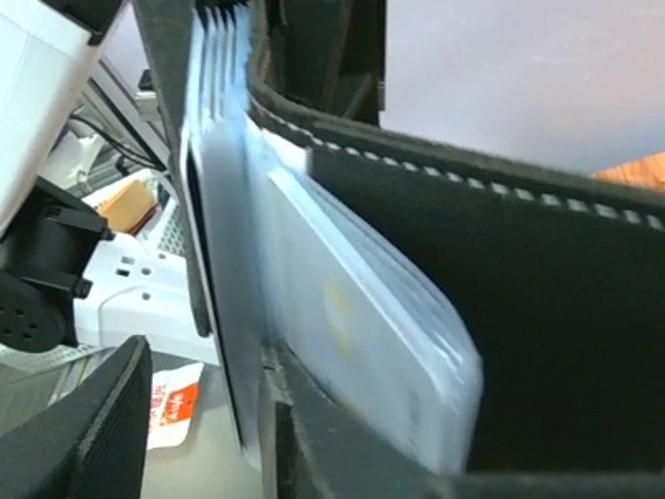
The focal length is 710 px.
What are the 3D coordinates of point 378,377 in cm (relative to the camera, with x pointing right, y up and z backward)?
(0.6, -1.8, -10.1)

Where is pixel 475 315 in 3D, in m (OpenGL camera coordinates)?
(0.018, -0.009, -0.098)

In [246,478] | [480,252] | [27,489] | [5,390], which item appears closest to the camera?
[27,489]

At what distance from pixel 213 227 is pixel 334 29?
0.07 m

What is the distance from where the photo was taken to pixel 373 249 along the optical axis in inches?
3.88

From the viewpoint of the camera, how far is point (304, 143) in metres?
0.11

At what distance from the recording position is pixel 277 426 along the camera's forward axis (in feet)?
0.33

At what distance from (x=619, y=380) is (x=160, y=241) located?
74.5cm

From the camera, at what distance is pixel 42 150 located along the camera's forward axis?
34.0 centimetres

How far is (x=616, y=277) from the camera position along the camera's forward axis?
0.285 feet

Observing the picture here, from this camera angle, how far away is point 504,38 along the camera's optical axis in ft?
2.10

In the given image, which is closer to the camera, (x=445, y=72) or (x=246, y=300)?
(x=246, y=300)

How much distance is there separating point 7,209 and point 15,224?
66 mm

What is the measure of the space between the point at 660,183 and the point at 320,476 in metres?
0.63

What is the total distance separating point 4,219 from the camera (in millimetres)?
371

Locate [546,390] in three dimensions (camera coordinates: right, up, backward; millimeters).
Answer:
(27, -18, -97)

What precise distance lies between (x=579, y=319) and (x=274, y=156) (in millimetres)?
49

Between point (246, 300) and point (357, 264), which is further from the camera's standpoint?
point (246, 300)

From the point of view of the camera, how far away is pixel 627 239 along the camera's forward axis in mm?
84

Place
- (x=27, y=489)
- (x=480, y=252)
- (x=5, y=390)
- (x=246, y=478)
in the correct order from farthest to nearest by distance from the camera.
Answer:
(x=5, y=390) → (x=246, y=478) → (x=480, y=252) → (x=27, y=489)

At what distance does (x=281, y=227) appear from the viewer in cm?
11.3

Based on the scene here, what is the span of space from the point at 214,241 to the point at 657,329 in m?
0.07

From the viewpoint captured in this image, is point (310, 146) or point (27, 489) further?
point (310, 146)
